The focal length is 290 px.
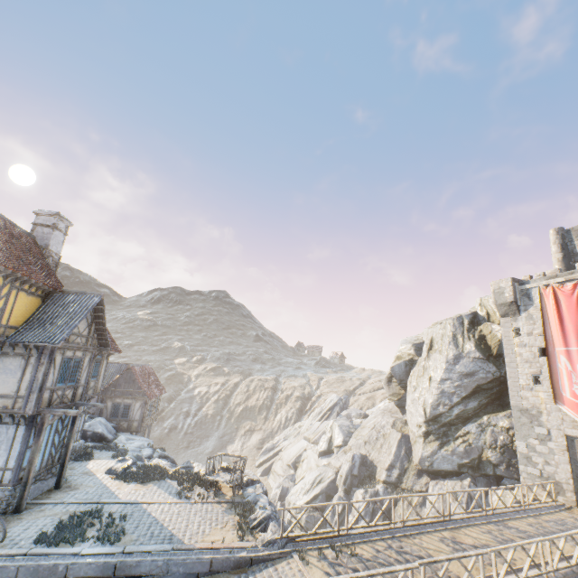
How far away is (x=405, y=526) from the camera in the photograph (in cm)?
1339

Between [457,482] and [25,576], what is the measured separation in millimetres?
27373

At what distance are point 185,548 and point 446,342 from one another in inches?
1019

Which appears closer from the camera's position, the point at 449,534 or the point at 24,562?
the point at 24,562

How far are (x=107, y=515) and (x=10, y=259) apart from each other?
471 inches

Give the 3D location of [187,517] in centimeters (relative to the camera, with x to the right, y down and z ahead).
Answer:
(-454, 1024, 1292)

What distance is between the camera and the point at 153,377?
109ft

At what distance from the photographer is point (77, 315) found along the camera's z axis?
1487 centimetres

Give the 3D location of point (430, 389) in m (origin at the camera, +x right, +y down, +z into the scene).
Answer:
(13.46, 9.59, 27.52)

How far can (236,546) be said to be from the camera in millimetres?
10875

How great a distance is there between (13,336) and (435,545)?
20.5 m

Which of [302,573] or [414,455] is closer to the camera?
[302,573]

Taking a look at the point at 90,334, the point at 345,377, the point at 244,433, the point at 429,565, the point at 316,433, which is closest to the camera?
the point at 429,565

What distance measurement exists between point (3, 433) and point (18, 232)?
9.85m

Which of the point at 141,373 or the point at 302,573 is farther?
the point at 141,373

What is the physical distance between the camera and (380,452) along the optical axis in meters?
31.6

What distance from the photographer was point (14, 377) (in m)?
13.0

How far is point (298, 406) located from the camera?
58.4 m

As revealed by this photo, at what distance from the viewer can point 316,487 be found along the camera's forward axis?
31781 mm

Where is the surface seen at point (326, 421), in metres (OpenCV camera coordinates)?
(5.71, 20.17, 44.06)

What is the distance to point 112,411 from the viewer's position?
2714 cm

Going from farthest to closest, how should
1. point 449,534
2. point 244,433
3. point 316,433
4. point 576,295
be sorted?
point 244,433
point 316,433
point 576,295
point 449,534

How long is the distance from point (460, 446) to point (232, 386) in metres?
51.5
